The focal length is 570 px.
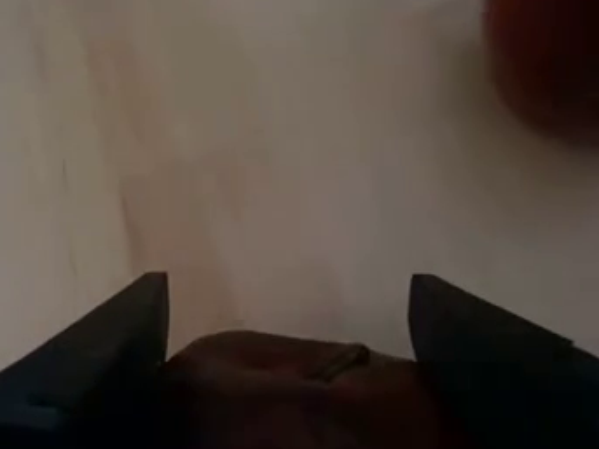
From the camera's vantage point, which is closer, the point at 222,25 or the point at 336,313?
the point at 336,313

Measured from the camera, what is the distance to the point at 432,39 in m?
0.141

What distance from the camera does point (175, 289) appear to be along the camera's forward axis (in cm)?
12.8

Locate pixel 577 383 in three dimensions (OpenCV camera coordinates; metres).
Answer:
(0.032, 0.018, 0.069)

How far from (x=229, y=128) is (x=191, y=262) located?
0.034m

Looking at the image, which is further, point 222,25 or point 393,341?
point 222,25

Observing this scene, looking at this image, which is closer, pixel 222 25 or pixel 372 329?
pixel 372 329

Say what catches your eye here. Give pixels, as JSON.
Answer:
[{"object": "dark maroon apple-like fruit", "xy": [287, 385]}]

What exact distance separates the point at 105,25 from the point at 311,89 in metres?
0.060

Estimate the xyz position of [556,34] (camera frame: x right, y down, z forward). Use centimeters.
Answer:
(4.3, -3.2, 9.9)

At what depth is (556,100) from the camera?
0.368 ft

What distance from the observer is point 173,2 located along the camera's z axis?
14.8cm

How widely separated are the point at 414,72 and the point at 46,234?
98mm

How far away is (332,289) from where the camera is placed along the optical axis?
126mm

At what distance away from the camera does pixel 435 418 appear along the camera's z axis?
84 mm

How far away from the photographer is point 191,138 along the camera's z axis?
5.41 inches

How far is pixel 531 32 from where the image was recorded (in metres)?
0.103
